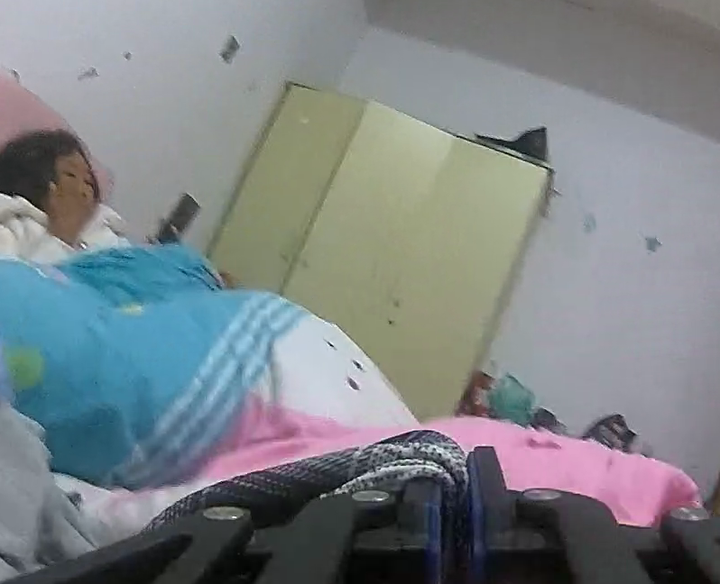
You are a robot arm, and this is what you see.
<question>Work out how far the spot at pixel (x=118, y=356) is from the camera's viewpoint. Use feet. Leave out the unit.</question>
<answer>2.4</answer>
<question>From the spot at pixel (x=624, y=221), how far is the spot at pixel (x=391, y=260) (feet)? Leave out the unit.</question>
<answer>3.3</answer>
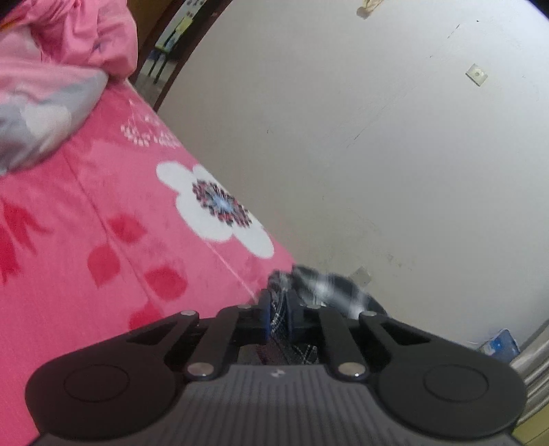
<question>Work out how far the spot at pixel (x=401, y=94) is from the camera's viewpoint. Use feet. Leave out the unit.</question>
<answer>2.9</answer>
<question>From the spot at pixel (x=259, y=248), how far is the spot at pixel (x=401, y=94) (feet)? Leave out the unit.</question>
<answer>3.1</answer>
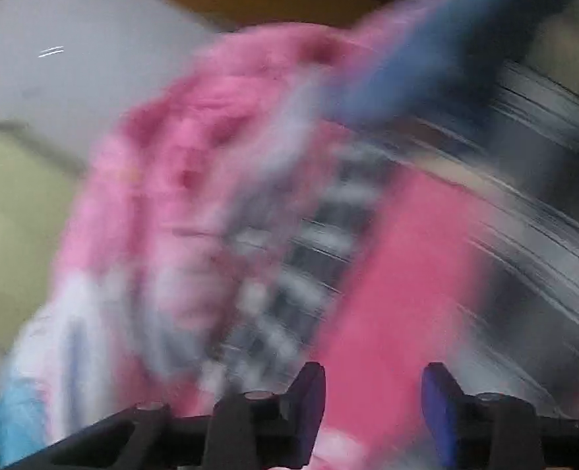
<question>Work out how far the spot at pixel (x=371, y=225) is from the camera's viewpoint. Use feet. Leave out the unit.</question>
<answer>1.4</answer>
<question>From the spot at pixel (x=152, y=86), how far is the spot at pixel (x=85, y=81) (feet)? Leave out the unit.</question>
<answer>1.3</answer>
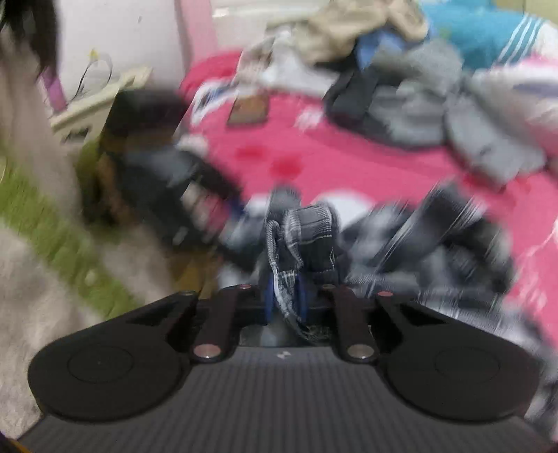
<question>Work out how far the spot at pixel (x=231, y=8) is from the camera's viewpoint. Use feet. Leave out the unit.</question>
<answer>2.6</answer>
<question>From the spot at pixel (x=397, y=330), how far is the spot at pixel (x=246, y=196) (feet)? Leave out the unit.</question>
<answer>1.0</answer>
